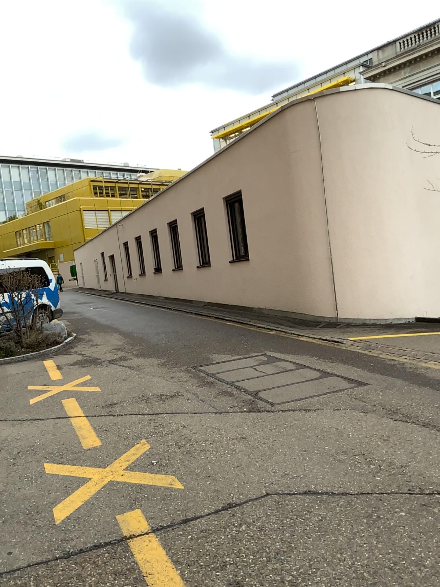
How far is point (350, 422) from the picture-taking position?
402 centimetres

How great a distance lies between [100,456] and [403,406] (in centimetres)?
261

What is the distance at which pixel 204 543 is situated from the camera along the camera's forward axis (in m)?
2.48

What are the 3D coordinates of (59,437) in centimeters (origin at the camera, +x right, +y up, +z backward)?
(-136, -129, -416)

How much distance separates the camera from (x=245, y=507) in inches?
110

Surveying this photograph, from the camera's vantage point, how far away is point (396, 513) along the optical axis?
8.59 feet

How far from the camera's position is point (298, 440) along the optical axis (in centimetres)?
374

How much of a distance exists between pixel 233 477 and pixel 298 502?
538mm

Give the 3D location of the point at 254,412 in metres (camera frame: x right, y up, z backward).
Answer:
(0.33, -1.16, -4.48)

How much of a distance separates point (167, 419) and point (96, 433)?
0.64m

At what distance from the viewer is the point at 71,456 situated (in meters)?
3.80

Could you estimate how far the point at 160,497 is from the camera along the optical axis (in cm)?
301

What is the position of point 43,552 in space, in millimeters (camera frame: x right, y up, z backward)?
(-905, -1369, -2510)

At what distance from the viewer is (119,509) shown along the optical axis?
9.55 ft

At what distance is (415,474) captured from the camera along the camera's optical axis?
304 cm
